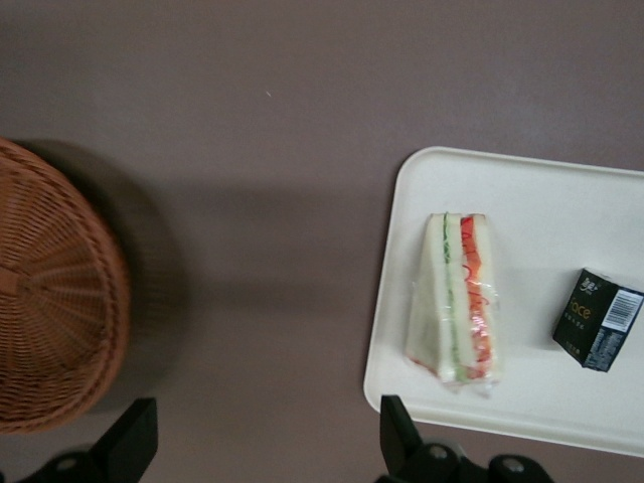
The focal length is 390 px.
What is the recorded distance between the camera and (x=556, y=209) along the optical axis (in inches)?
13.57

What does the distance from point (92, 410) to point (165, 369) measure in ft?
0.347

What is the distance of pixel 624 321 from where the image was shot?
0.998 ft

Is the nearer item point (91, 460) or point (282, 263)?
point (91, 460)

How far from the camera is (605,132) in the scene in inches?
12.95

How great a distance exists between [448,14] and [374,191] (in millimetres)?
158

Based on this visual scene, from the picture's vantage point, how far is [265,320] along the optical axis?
0.395 metres

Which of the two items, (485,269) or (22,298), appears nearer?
(485,269)

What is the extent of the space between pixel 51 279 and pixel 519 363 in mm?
469

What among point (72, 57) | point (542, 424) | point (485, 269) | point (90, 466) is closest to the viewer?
point (90, 466)

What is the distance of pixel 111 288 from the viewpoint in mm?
336

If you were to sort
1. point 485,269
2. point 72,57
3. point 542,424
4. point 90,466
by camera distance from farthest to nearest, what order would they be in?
point 542,424 > point 72,57 > point 485,269 > point 90,466

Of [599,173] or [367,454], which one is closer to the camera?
[599,173]

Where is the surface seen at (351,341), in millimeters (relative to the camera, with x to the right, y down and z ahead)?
(27, 95, 391)

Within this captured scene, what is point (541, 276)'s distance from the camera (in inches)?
14.10

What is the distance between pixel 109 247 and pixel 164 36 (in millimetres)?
193

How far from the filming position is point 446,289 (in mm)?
314

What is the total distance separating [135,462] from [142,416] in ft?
0.044

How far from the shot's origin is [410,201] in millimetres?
355

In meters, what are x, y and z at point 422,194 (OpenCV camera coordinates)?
(0.088, -0.047, 0.353)

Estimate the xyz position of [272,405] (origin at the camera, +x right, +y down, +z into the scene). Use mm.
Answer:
(-56, 169, 415)

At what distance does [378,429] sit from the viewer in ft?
1.341

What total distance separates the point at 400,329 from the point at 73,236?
0.330m
